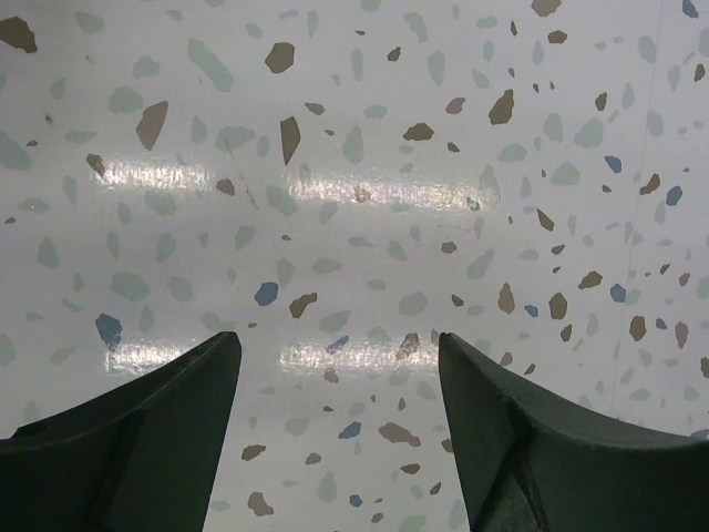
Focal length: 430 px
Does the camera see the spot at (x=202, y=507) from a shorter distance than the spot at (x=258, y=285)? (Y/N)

Y

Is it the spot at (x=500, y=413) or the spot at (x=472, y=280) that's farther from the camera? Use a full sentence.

Between the spot at (x=500, y=413) and the spot at (x=472, y=280), the greater distance from the camera belongs to the spot at (x=472, y=280).

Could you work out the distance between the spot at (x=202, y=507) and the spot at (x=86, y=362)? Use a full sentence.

The Euclidean distance from the spot at (x=202, y=507) to the spot at (x=86, y=362) measures 17.0cm.

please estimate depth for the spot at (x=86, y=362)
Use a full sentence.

The range from the camera to the spot at (x=86, y=362) is 24.0cm.

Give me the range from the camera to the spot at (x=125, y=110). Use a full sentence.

The camera is separated from the spot at (x=125, y=110) by 22.9cm.

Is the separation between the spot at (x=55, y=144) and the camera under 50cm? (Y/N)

Y

